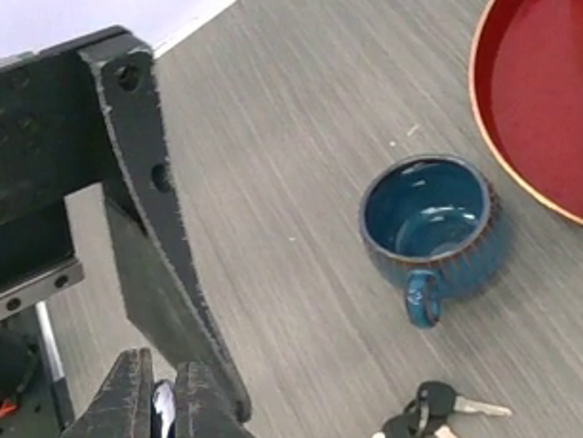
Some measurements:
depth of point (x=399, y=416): 0.464 m
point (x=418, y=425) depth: 0.455 m
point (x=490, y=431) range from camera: 0.447 m
